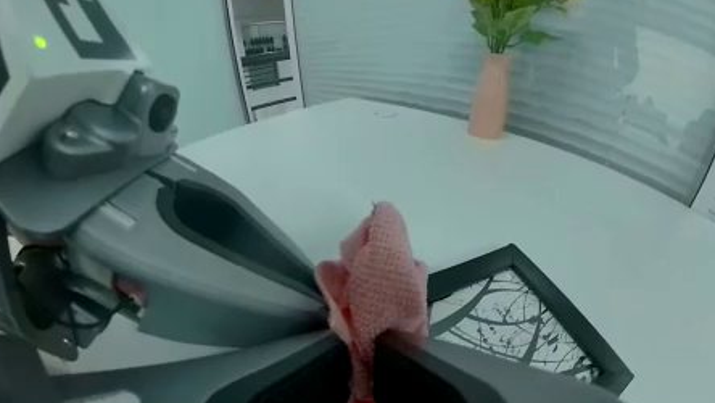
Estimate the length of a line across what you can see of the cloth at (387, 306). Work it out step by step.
True size ≈ 4.4 cm
Edge pixels: (329, 321), (426, 297)
Size in the image = √((426 − 329)² + (321 − 297)²) = 100 px
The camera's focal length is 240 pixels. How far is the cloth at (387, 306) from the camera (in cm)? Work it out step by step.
Distance from the camera = focal length × true size ÷ size in the image = 240 × 4.4 ÷ 100 = 10.6 cm
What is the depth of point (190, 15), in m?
1.043
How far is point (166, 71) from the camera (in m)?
1.118
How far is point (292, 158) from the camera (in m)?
0.320
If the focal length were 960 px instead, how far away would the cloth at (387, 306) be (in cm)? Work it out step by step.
Distance from the camera = focal length × true size ÷ size in the image = 960 × 4.4 ÷ 100 = 42.2 cm
